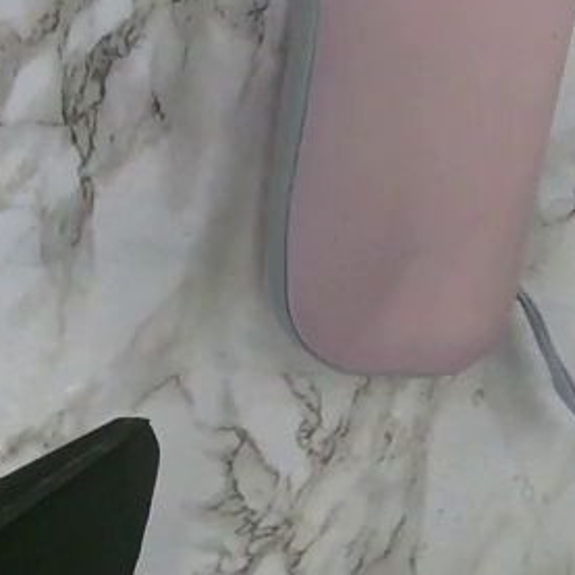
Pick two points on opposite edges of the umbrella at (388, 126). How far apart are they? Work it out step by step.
Real span ≈ 8.1 cm
Edges: (277, 122), (548, 132)
Apparent span = sqrt((548 - 277)^2 + (132 - 122)^2) = 271 px
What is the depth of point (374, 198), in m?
0.221
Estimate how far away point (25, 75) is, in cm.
23.3
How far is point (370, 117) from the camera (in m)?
0.218
